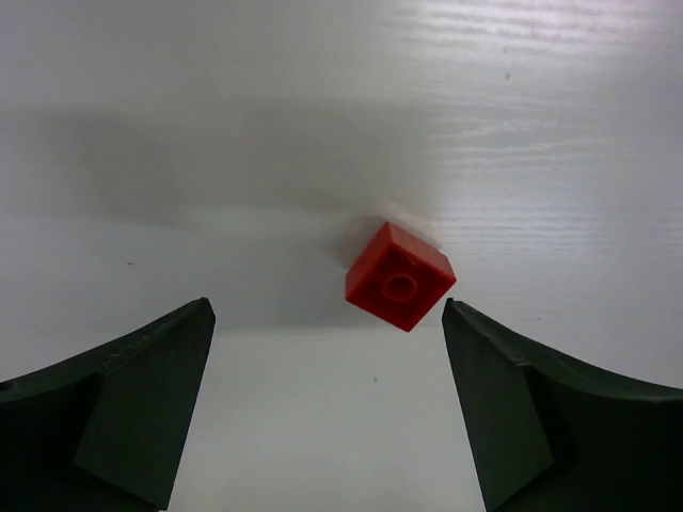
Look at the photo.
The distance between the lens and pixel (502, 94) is 14.9 cm.
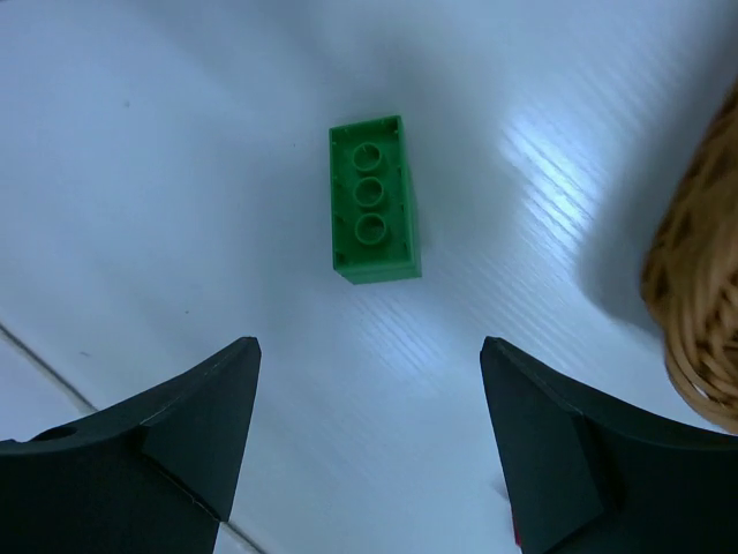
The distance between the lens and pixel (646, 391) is 21.4 cm.
